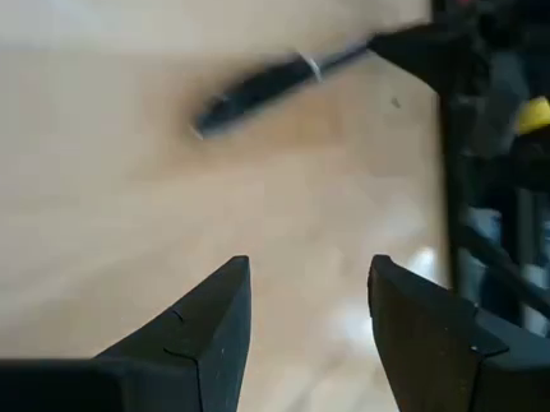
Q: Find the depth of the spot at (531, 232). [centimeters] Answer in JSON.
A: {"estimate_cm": 84.9}
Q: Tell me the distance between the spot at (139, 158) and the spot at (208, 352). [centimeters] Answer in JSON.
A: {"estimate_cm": 10.0}
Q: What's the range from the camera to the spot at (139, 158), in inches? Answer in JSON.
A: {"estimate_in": 5.8}
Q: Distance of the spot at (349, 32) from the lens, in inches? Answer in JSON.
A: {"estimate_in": 11.7}
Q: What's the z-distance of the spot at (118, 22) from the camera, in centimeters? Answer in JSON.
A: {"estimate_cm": 13.9}
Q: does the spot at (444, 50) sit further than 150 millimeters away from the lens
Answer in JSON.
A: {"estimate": true}
